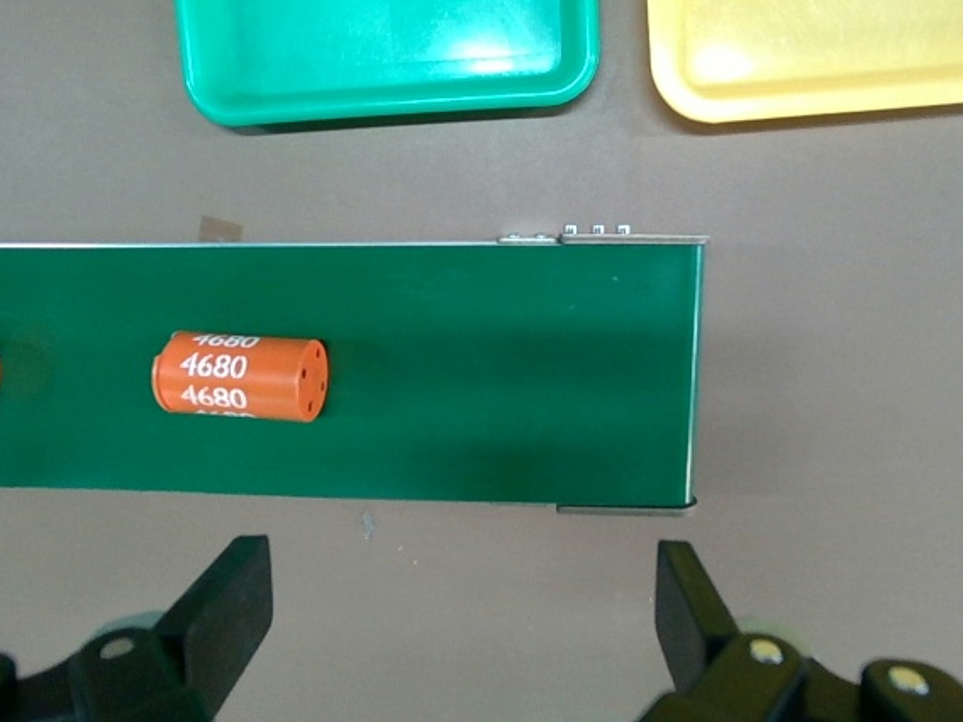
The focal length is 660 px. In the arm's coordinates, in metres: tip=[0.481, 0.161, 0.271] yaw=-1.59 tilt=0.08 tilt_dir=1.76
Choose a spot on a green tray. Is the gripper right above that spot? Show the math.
Green tray: pixel (502, 373)
Where the gripper would land: (519, 375)
Error right in the picture ~ -0.009 m
Error up in the picture ~ 0.001 m
Picture right, in the arm's axes = (cos(yaw), sin(yaw)) = (cos(-1.59), sin(-1.59)) = (-0.019, -1.000)
Picture up, in the arm's axes = (-sin(yaw), cos(yaw)) = (1.000, -0.019)
Move = error right * picture right + error up * picture up = -0.009 * (-0.019, -1.000) + 0.001 * (1.000, -0.019) = (0.001, 0.009) m
Target = tip + move = (0.481, 0.161) + (0.001, 0.009) = (0.482, 0.170) m
Distance to move = sqrt(0.001**2 + 0.009**2) = 0.009 m
Lined up (within 0.02 m)? 0.009 < 0.02, so yes
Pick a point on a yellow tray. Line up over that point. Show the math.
Yellow tray: pixel (789, 11)
Where the gripper would land: (519, 375)
Error right in the picture ~ 0.160 m
Error up in the picture ~ 0.210 m
Picture right, in the arm's axes = (cos(yaw), sin(yaw)) = (cos(-1.59), sin(-1.59)) = (-0.019, -1.000)
Picture up, in the arm's axes = (-sin(yaw), cos(yaw)) = (1.000, -0.019)
Move = error right * picture right + error up * picture up = 0.160 * (-0.019, -1.000) + 0.210 * (1.000, -0.019) = (0.207, -0.164) m
Target = tip + move = (0.481, 0.161) + (0.207, -0.164) = (0.688, -0.003) m
Distance to move = sqrt(0.207**2 + (-0.164)**2) = 0.264 m
Lined up before the move (within 0.02 m)? 0.264 >= 0.02, so no
